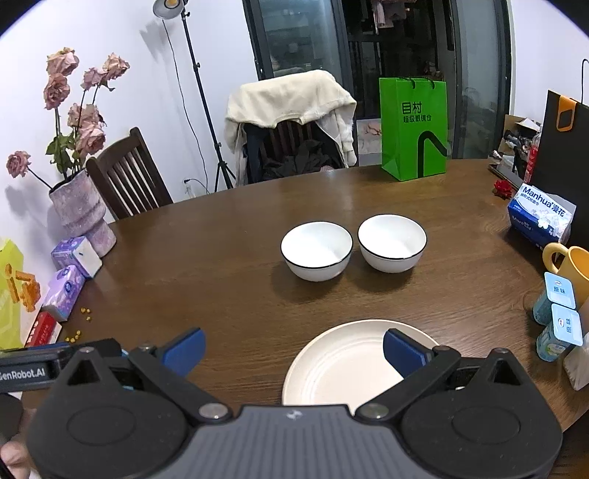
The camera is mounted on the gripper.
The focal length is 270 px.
**I'm trying to tell which is farther from the camera, the point at 374,160 or the table seen at 221,258. Answer in a sentence.**
For the point at 374,160 versus the table seen at 221,258, the deeper object is the point at 374,160.

**Farther one, the point at 104,156 or the point at 522,229? Answer in a sentence.**
Comparing how far the point at 104,156 and the point at 522,229 are from the camera, the farther is the point at 104,156.

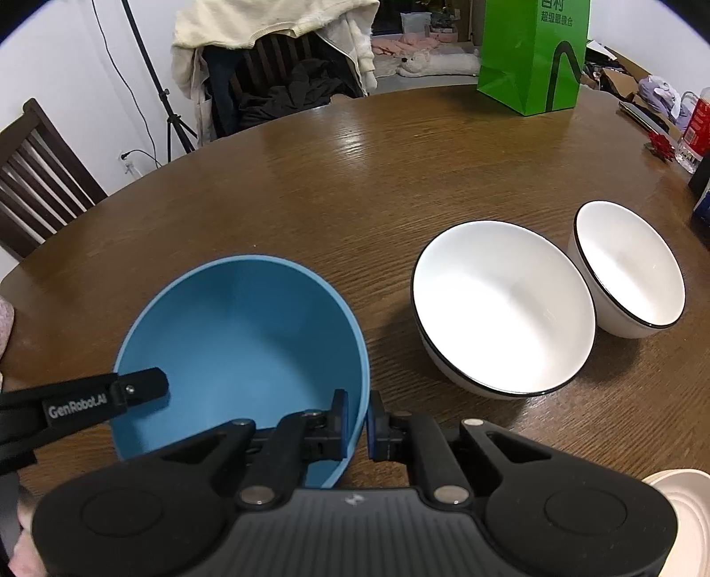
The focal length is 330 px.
**I'm trying to tell which is farther from the camera, the large white bowl seen at 504,306 or the desk seen at 355,178. Answer in a sentence.**
For the large white bowl seen at 504,306 versus the desk seen at 355,178, the deeper object is the desk.

**Farther one, the point at 324,347 or the point at 77,357? Answer in a sentence.**
Comparing how far the point at 324,347 and the point at 77,357 are from the camera, the farther is the point at 77,357.

